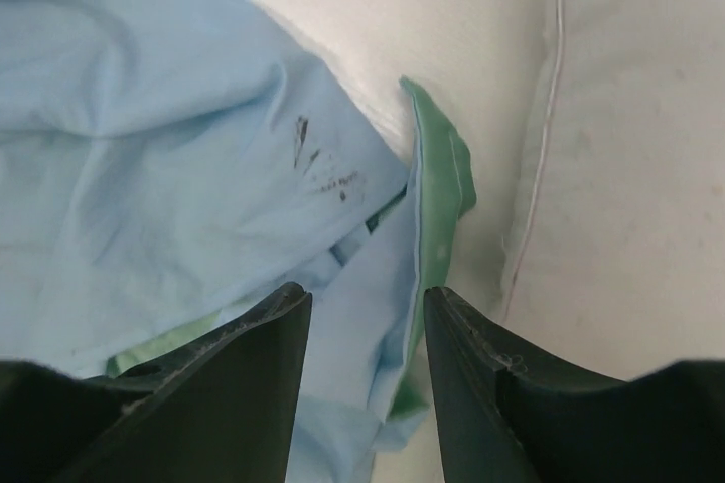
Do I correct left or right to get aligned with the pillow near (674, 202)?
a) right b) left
a)

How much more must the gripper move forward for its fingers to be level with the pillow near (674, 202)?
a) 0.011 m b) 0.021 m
b)

